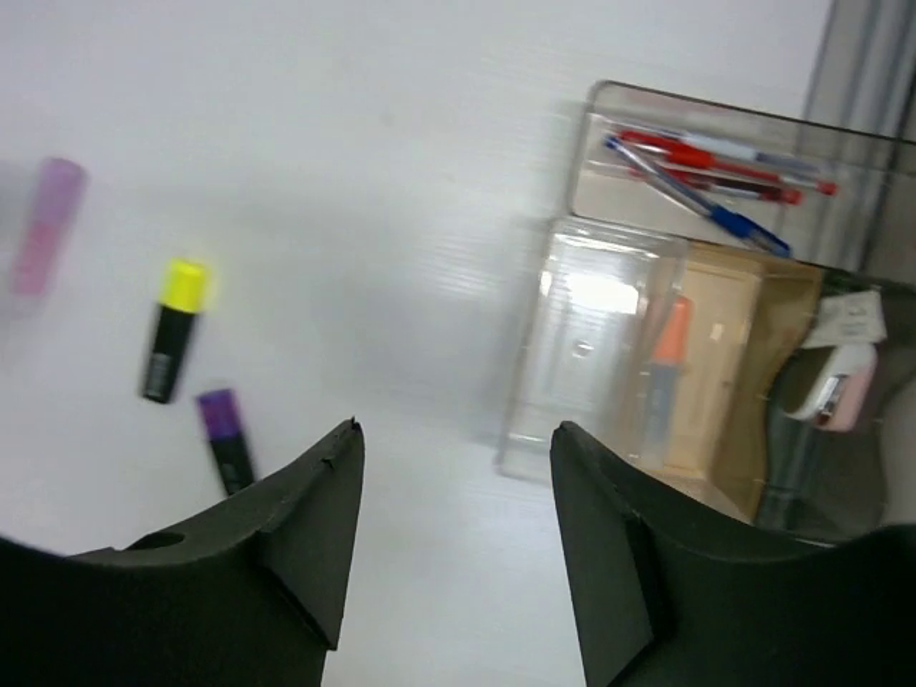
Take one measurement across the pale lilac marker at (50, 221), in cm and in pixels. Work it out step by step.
Physical size ≈ 10.1 cm
Edge pixels: (31, 295), (67, 161)
Apparent size = √((67 − 31)² + (295 − 161)²) = 139 px
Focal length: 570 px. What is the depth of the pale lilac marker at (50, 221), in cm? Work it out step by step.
Depth = focal length × physical size / apparent size = 570 × 10.1 / 139 = 41.4 cm
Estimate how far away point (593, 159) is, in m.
0.375
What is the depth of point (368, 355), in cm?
40.4
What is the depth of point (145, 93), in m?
0.387
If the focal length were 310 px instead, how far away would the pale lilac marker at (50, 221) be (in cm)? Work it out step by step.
Depth = focal length × physical size / apparent size = 310 × 10.1 / 139 = 22.5 cm
